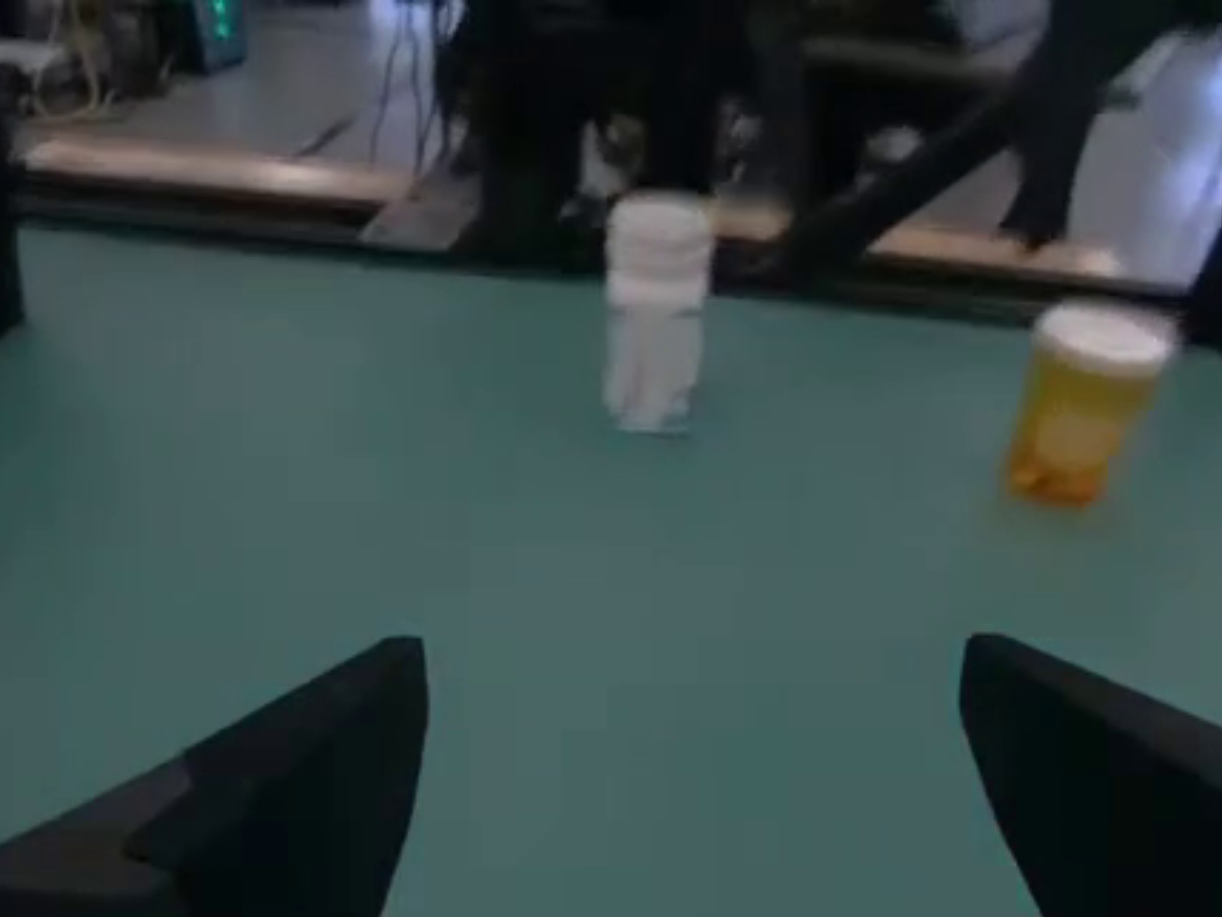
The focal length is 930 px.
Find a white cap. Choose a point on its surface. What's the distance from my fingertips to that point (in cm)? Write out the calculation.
Where the fingertips would meet: pixel (700, 682), depth ≈ 11.0 cm
White cap: pixel (1109, 334), depth ≈ 32.6 cm
Forward = object depth - fingertip depth = 32.6 - 11.0 = 21.6 cm
Right of the fingertips ≈ 16.6 cm
Down from the fingertips ≈ -8.6 cm
Straight-line distance = √(forward² + right² + down²) = √(21.6² + 16.6² + (-8.6)²) = 28.6 cm
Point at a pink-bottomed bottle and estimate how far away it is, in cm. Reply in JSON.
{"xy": [653, 308], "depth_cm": 34.1}
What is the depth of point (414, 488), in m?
0.339
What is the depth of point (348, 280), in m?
0.476
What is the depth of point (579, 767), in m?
0.243
